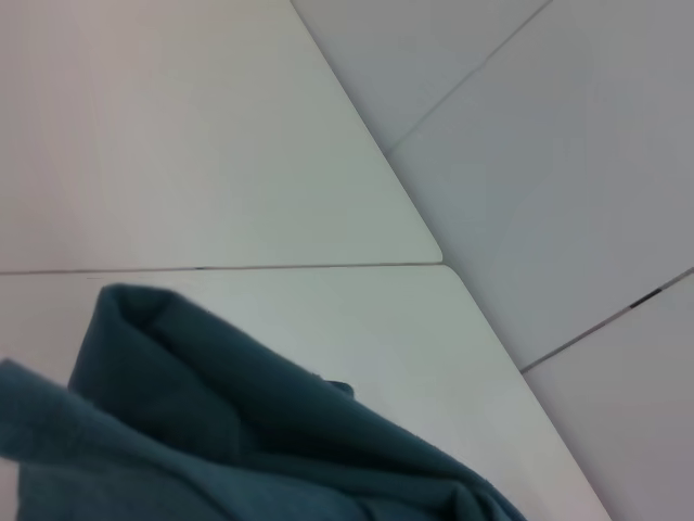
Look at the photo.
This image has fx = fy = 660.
What is the true 3D distance from the point at 127,240 to the point at 294,190 (centimeters)?

Somewhere around 26.3 centimetres.

What's the camera's distance to the point at 621,43 (centimeters)?

About 77.1 centimetres from the camera.

how far between the point at 433,137 and the point at 113,26
Measure in centimeters.

About 44.7 centimetres.

